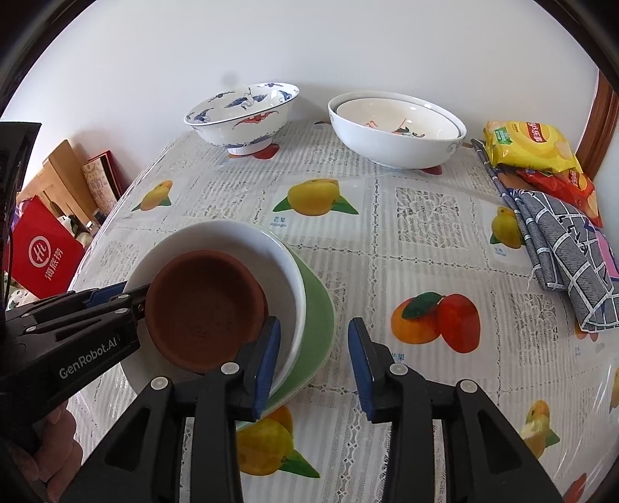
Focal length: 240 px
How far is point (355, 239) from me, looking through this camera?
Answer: About 226 millimetres
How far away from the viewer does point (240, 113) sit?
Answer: About 355 millimetres
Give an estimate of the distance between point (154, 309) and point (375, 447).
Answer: About 170 millimetres
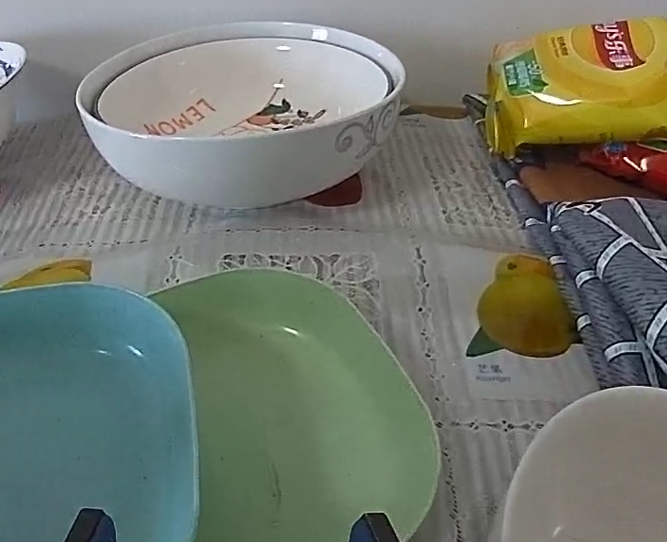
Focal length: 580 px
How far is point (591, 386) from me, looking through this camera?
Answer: About 252 millimetres
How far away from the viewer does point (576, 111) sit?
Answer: About 340 millimetres
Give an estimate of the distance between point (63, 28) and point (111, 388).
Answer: About 355 millimetres
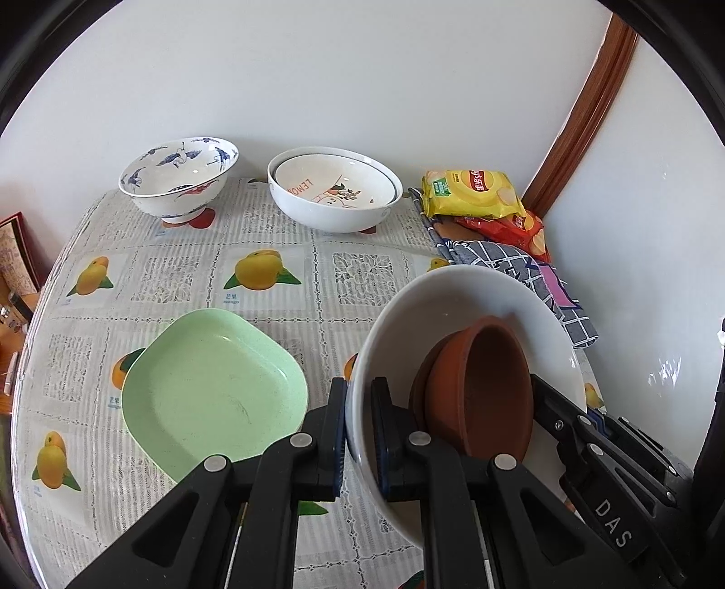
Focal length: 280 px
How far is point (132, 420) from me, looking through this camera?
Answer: About 154 millimetres
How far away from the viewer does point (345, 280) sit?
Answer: About 338 millimetres
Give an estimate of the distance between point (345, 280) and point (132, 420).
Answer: About 275 millimetres
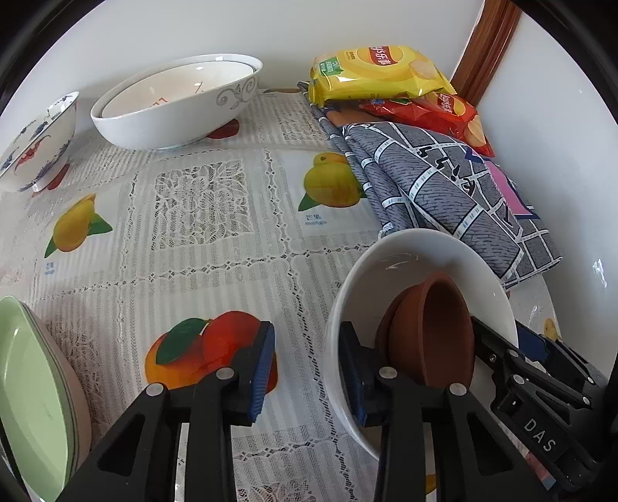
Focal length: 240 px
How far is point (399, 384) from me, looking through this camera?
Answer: About 69 millimetres
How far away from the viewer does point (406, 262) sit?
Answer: About 121 millimetres
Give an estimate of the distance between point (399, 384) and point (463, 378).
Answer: About 69 millimetres
